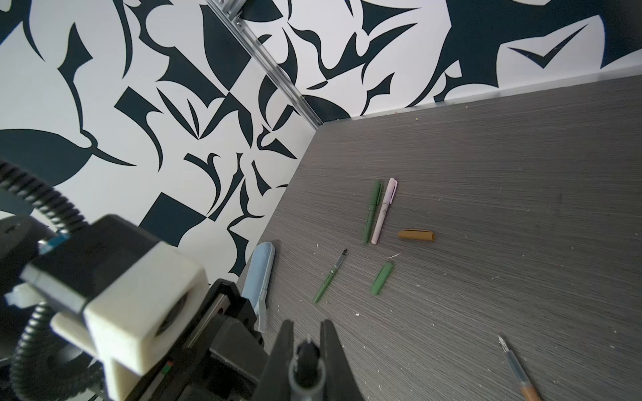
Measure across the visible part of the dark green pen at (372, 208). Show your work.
Physical size ≈ 13.7 cm
Edge pixels: (366, 243), (378, 180)
Apparent size = √((378 − 366)² + (243 − 180)²) = 64 px
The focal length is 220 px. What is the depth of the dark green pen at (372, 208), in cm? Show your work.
Depth = focal length × physical size / apparent size = 220 × 13.7 / 64 = 47.1 cm
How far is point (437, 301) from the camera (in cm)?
32.8
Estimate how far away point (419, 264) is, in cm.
36.8
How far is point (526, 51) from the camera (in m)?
0.375
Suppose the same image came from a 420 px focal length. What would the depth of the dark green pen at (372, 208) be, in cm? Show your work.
Depth = focal length × physical size / apparent size = 420 × 13.7 / 64 = 89.9 cm
